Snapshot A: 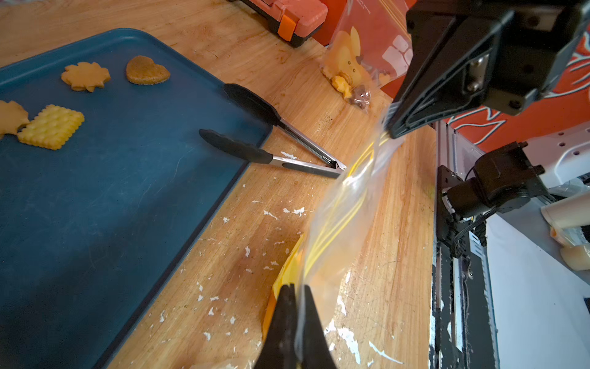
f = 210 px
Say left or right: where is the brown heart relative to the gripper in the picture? left
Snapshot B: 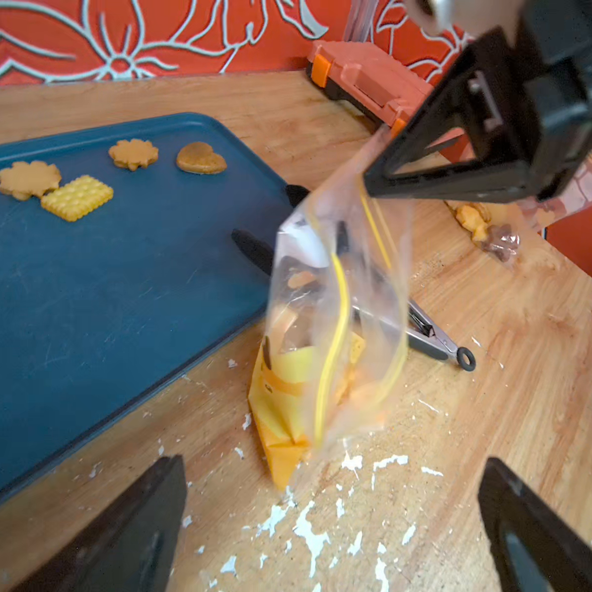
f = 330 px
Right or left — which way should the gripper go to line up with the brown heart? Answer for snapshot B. left
